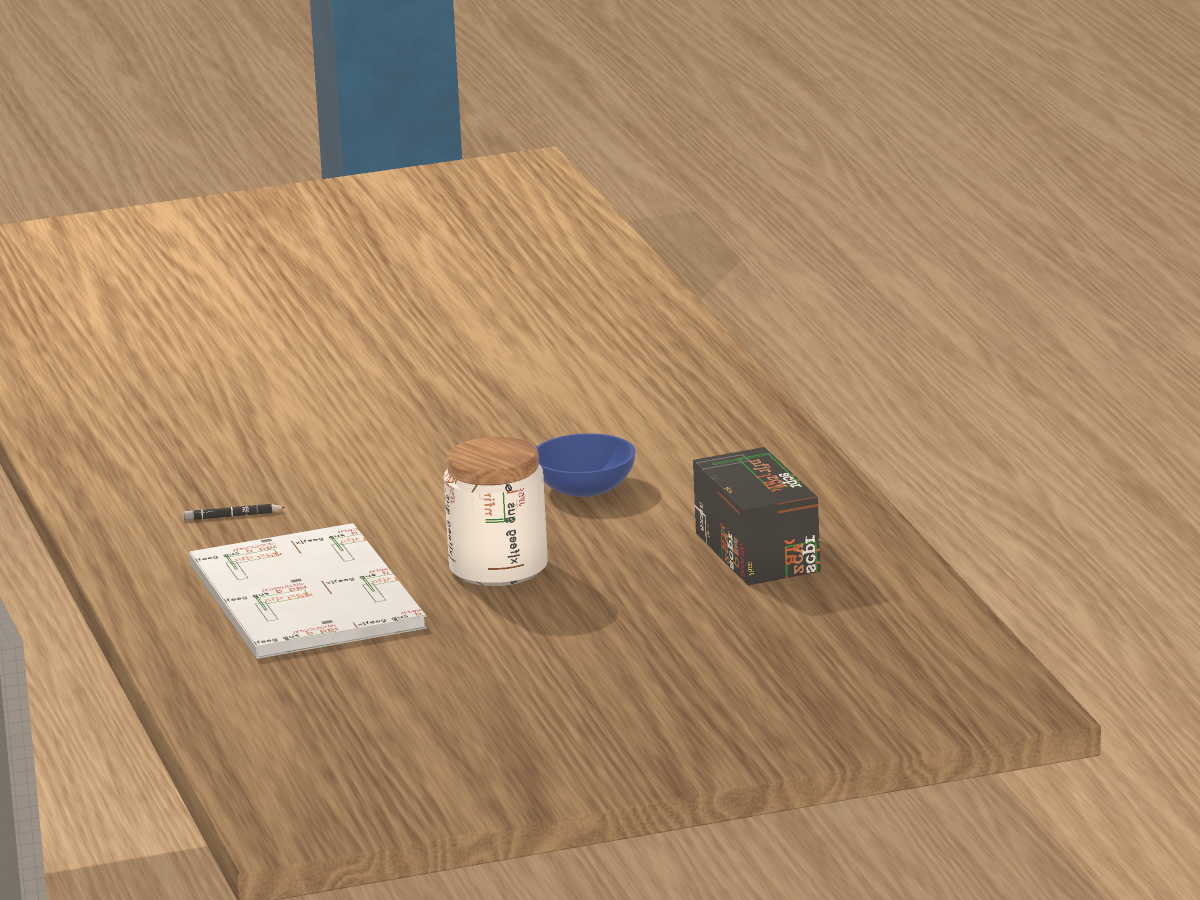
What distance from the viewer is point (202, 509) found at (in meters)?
5.025

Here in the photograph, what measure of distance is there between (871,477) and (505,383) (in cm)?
182.6

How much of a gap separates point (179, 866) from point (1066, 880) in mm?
992

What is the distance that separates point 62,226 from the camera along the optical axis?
226.82 inches

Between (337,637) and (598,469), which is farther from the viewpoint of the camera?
(598,469)

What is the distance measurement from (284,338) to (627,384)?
1.243 ft

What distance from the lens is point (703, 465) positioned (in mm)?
4878

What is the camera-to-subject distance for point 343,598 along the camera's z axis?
479.1 cm

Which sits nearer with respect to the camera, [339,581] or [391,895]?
[339,581]

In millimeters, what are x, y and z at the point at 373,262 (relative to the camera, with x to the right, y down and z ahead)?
(-234, -194, 5616)

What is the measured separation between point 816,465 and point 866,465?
203.9 centimetres

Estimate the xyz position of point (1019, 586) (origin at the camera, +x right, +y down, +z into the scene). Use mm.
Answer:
(518, 169, 6709)

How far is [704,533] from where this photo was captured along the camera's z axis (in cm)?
489.7

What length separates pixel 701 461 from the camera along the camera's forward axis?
4.887 m

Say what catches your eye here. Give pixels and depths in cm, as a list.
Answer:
- bowl (585, 463): 505.9 cm
- book (306, 590): 481.1 cm

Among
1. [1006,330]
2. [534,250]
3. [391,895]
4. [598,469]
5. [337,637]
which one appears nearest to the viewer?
[337,637]

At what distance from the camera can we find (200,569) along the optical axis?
15.976 ft

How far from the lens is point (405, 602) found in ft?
15.674
